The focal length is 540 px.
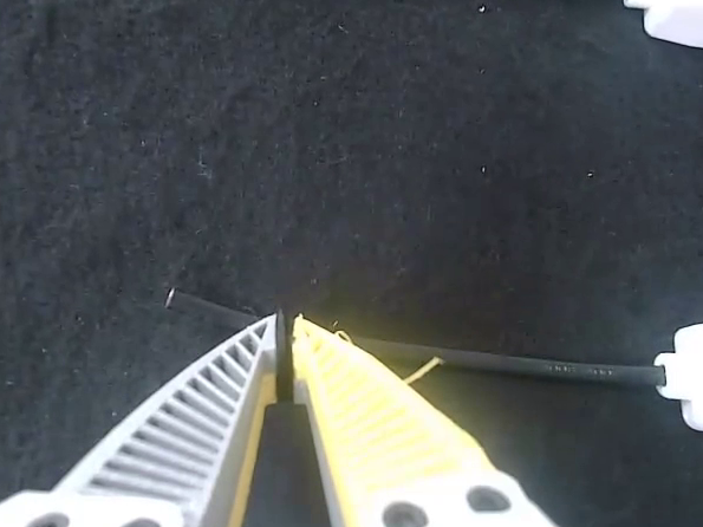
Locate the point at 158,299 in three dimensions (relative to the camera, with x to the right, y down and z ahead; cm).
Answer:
(-5.1, 1.0, 14.2)

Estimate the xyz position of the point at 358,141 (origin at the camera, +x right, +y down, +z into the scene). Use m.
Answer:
(0.002, -0.037, 0.160)

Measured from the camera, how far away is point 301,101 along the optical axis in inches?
6.39

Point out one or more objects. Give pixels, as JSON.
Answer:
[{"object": "thin black cord", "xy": [502, 360]}]

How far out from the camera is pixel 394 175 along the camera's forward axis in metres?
0.158

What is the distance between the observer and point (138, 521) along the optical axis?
6.8 cm

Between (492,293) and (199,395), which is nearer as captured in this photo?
(199,395)

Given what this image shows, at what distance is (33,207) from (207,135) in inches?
2.02

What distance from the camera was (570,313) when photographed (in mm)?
151

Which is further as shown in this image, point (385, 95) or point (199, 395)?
point (385, 95)

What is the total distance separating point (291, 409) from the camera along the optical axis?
0.441 ft

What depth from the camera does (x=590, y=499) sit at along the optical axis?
13.9 centimetres

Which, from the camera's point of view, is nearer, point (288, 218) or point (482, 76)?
point (288, 218)

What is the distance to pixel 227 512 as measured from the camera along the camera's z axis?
3.35 inches

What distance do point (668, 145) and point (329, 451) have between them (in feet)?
0.479

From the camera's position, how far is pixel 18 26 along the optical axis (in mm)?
161

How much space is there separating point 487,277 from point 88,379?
10.9 cm

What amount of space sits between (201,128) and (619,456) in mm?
145
